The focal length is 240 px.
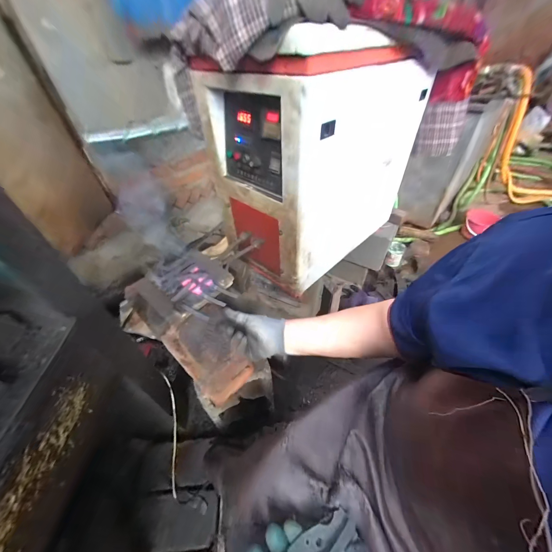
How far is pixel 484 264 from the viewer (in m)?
0.21

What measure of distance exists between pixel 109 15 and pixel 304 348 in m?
1.50

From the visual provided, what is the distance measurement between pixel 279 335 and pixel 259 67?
458 mm

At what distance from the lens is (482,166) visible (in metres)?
1.88

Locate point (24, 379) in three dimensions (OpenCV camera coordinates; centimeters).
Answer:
(-33.4, 13.8, 31.8)

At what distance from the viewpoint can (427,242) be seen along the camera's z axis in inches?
58.71

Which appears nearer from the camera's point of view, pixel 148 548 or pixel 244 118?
pixel 244 118

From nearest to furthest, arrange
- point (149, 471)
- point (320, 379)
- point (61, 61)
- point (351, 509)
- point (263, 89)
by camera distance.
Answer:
point (351, 509) < point (263, 89) < point (149, 471) < point (320, 379) < point (61, 61)

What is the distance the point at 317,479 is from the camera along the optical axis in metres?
0.33

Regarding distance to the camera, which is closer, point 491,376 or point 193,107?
point 491,376

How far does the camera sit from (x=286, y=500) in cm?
32.9

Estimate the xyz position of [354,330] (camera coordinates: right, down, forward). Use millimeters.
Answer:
(135, 93, 409)

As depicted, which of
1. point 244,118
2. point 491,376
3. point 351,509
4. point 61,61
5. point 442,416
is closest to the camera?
point 491,376

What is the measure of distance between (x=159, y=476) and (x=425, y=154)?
1.28 meters

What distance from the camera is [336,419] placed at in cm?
38.9

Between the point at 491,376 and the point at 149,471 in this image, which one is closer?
the point at 491,376

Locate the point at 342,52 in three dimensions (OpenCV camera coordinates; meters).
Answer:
(0.107, -0.360, 0.386)

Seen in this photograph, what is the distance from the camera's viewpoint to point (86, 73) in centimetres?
112.5

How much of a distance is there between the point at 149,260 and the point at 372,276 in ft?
3.88

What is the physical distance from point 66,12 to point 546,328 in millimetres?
1658

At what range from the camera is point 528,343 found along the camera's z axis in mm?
166

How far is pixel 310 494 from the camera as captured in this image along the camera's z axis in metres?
0.33

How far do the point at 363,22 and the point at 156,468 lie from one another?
1.13m
